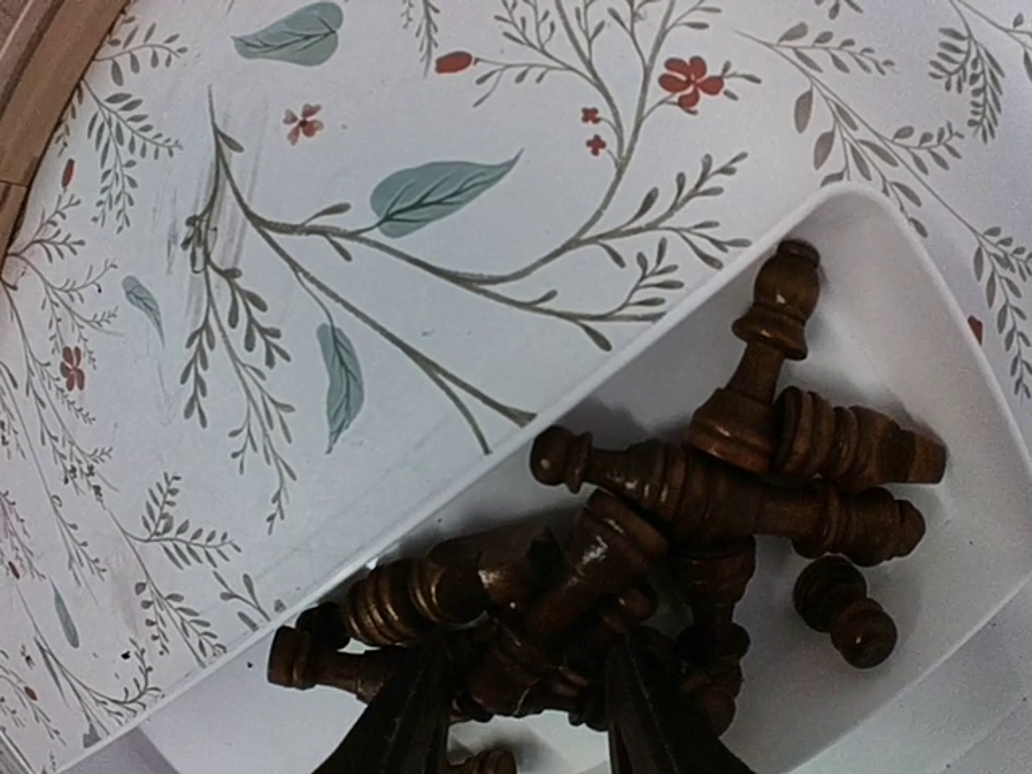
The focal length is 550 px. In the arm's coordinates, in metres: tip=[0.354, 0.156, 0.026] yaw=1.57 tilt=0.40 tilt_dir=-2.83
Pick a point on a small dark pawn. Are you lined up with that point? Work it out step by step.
Small dark pawn: pixel (832, 603)
Going straight down, the gripper lands at: (526, 664)
Error right in the image ≈ 0.059 m
Error up in the image ≈ 0.009 m
Image right, in the arm's axes = (cos(yaw), sin(yaw)) = (cos(1.57), sin(1.57)) = (0.001, 1.000)
Image up, in the arm's axes = (-sin(yaw), cos(yaw)) = (-1.000, 0.001)
Move = error right * image right + error up * image up = 0.059 * (0.001, 1.000) + 0.009 * (-1.000, 0.001) = (-0.009, 0.059) m
New position = tip + move = (0.354, 0.156) + (-0.009, 0.059) = (0.345, 0.215) m
Length of the move = sqrt((-0.009)^2 + 0.059^2) = 0.060 m
Lined up (within 0.02 m)? 0.060 >= 0.02, so no
